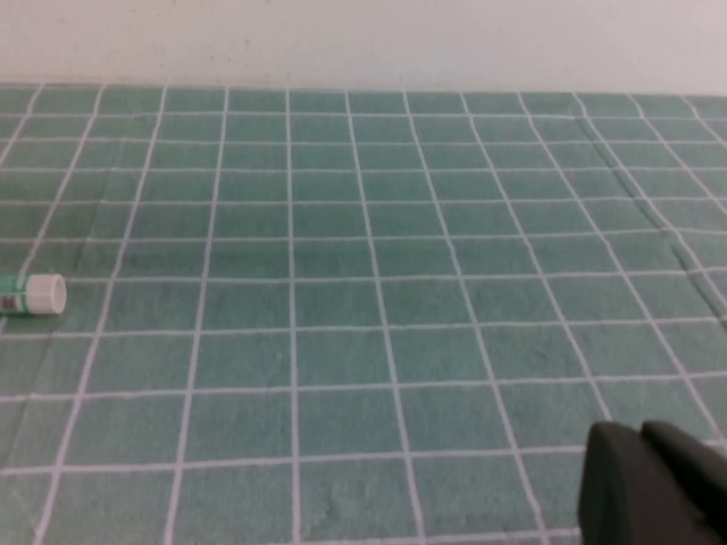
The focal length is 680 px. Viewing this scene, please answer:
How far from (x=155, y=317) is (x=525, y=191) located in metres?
0.241

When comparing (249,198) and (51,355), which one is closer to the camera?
(51,355)

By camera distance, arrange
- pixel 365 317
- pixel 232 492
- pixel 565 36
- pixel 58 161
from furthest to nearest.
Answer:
pixel 565 36 > pixel 58 161 > pixel 365 317 > pixel 232 492

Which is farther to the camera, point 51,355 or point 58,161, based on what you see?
point 58,161

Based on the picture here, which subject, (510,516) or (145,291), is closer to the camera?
(510,516)

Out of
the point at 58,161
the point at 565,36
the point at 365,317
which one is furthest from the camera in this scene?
the point at 565,36

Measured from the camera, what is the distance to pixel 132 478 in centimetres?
26.9

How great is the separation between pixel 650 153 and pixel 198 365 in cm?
34.8

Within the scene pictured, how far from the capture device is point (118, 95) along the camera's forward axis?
49.3cm

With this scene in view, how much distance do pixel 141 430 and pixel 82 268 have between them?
0.366ft

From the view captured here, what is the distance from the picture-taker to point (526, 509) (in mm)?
271

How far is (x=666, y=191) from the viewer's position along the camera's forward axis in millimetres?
448

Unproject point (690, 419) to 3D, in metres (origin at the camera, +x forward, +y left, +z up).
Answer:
(0.310, -0.150, -0.061)

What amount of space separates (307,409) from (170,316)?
0.285 ft

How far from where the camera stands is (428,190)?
43.0cm

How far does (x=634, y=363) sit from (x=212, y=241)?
0.226 m

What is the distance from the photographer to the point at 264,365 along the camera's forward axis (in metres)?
0.316

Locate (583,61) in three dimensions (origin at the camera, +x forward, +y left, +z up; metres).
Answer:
(0.540, -0.178, 0.173)

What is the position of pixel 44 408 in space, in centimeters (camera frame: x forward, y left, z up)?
(29.1, 13.0, -5.3)

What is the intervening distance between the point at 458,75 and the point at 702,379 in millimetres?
310

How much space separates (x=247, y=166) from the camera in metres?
0.436

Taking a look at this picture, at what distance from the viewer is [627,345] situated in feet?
1.119

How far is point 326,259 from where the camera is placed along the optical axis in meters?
0.374
